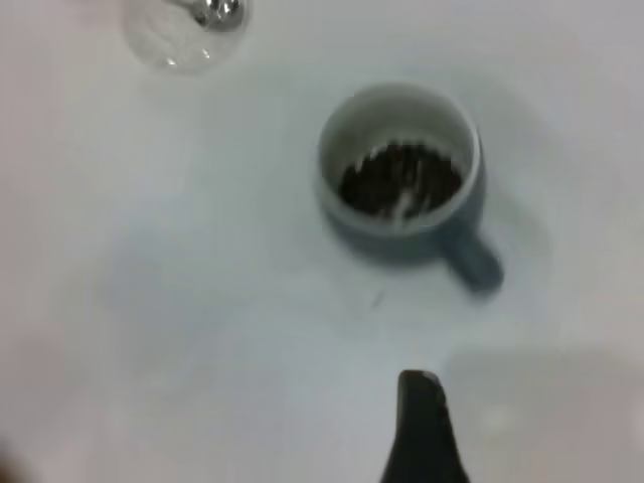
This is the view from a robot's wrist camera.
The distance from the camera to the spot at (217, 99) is 0.395 metres.
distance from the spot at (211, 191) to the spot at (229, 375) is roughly 0.115 metres
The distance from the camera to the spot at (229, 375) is 0.366 metres.
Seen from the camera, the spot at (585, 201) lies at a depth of 0.343 metres.
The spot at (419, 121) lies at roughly 0.349 metres from the camera.
